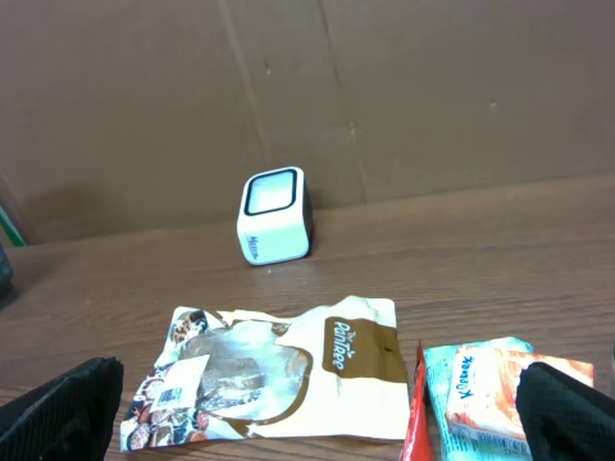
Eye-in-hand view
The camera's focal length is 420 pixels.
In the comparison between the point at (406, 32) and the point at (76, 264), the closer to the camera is the point at (406, 32).
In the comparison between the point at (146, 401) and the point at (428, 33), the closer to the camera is the point at (146, 401).
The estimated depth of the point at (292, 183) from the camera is 56.7 centimetres.
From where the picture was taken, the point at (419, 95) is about 55.1 centimetres away.
